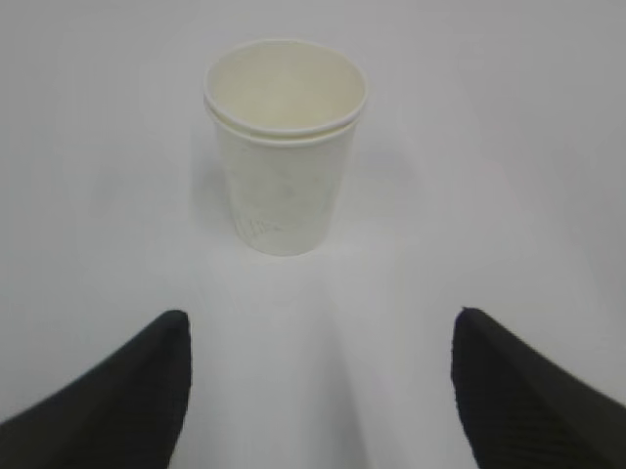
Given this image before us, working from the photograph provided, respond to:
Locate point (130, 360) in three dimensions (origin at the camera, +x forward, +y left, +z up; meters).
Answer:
(0.092, 0.035, -0.027)

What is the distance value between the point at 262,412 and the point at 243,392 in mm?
12

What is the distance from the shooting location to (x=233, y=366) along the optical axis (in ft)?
0.691

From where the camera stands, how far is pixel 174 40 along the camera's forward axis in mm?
410

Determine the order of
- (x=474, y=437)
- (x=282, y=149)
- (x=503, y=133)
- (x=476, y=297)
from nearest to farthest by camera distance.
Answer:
(x=474, y=437) → (x=282, y=149) → (x=476, y=297) → (x=503, y=133)

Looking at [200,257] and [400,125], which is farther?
[400,125]

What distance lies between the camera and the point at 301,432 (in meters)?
0.193

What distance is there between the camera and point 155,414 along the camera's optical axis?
97mm

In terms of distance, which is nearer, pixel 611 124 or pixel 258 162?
pixel 258 162

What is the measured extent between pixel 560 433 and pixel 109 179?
0.272 m

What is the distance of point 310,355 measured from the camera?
0.710 feet

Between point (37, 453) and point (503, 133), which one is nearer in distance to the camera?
point (37, 453)

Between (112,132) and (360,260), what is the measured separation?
18.5 centimetres

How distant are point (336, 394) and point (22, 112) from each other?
0.915ft

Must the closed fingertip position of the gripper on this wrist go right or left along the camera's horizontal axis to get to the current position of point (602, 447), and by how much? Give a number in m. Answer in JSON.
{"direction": "right", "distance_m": 0.036}

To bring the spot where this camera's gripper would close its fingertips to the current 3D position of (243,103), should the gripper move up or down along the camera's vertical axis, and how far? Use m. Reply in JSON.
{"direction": "up", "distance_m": 0.089}

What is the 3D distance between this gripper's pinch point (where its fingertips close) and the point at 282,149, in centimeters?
9.4

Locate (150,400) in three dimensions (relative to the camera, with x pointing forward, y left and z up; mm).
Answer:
(94, 32, -35)

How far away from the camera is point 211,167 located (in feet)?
0.985

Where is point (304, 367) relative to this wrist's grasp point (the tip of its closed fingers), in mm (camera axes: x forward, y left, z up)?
(92, 6, -34)

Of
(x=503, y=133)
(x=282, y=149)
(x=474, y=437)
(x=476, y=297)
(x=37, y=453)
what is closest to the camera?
(x=37, y=453)

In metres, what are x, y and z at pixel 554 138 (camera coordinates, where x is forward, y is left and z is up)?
(0.342, -0.170, 0.057)

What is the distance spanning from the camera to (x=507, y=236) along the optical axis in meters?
0.273

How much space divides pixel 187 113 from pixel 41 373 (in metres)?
0.194

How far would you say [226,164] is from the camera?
21.8 centimetres

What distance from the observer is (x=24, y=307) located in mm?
224

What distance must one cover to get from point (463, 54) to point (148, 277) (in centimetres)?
32.8
